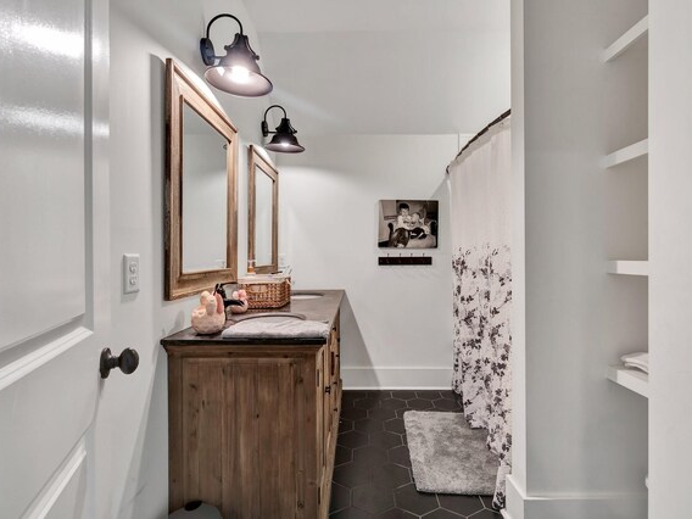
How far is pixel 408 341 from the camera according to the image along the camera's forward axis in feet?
10.3

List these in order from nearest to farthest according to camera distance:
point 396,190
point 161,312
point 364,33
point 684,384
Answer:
point 684,384
point 161,312
point 364,33
point 396,190

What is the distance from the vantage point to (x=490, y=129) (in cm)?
207

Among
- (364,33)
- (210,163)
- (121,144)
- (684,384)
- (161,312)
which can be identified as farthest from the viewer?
(364,33)

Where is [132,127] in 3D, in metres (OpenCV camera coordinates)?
(-0.70, -0.43, 1.12)

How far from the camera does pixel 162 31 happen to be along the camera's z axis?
4.19 ft

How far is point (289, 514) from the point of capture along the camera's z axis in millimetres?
1298

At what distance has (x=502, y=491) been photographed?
1622 mm

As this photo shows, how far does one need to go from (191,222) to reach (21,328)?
1.10m

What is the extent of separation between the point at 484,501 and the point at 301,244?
2.33 metres

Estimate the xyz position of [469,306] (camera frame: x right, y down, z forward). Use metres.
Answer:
(0.92, 0.35, 2.47)

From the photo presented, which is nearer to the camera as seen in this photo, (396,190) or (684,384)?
(684,384)

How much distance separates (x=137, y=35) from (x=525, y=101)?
146 cm

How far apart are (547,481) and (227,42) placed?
2.65 meters

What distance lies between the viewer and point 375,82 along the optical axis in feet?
9.52

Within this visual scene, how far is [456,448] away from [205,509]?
1527 millimetres

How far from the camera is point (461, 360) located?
8.80ft

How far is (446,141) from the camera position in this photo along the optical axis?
3134 mm

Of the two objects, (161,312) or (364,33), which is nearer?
(161,312)

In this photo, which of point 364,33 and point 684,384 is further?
point 364,33

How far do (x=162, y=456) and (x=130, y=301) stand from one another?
0.62 meters

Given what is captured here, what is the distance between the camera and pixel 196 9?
5.04ft

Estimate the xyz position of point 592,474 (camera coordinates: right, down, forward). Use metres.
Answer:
(1.03, 0.89, 1.37)
